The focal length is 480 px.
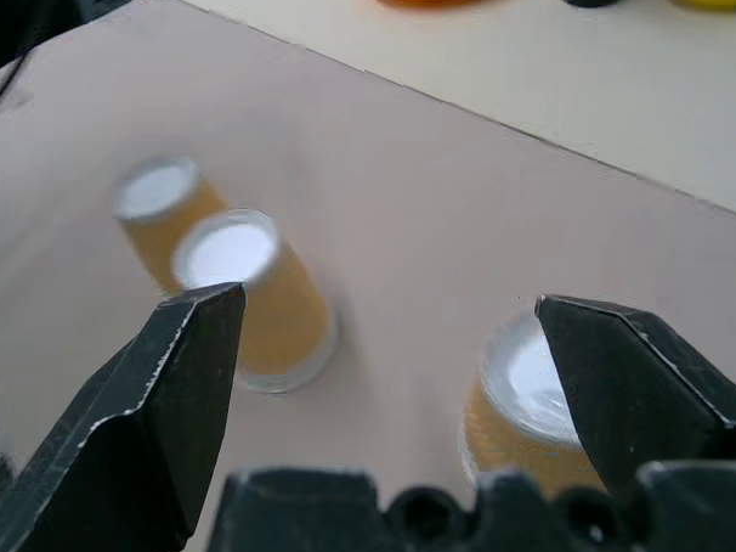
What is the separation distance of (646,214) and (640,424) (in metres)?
0.27

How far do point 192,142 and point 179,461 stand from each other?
413 mm

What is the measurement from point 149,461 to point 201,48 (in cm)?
59.1

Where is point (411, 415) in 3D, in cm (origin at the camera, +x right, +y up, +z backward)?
(2.2, -7.1, -24.5)

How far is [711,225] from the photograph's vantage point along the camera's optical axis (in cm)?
28.5

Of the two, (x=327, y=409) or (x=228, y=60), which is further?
(x=228, y=60)

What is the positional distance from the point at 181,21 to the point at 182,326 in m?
0.67

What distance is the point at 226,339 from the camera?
8.7cm

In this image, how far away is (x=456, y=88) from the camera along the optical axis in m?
0.41

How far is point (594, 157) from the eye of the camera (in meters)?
0.34

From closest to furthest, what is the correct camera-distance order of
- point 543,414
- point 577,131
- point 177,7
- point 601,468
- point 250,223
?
point 601,468 < point 543,414 < point 250,223 < point 577,131 < point 177,7

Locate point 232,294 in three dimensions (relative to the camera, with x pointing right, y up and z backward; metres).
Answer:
(-0.026, -0.004, -0.093)

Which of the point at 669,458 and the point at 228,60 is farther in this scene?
the point at 228,60

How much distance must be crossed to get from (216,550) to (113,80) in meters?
0.61

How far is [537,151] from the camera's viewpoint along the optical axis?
35.0cm

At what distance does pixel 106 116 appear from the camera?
0.48 metres

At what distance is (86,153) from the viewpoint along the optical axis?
44.5 centimetres

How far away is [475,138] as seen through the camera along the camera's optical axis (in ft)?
1.22

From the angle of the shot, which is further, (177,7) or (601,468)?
(177,7)

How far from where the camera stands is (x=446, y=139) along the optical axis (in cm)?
37.5

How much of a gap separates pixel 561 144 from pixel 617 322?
309mm

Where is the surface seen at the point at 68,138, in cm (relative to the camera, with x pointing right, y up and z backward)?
(-29.8, 13.7, -46.8)

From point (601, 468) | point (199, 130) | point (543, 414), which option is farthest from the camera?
point (199, 130)
